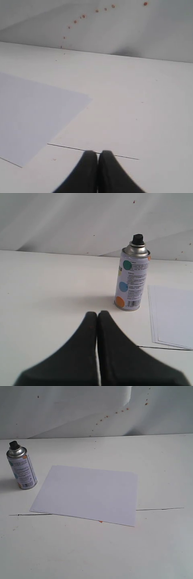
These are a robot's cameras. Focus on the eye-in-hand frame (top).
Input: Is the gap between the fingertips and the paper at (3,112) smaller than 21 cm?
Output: no
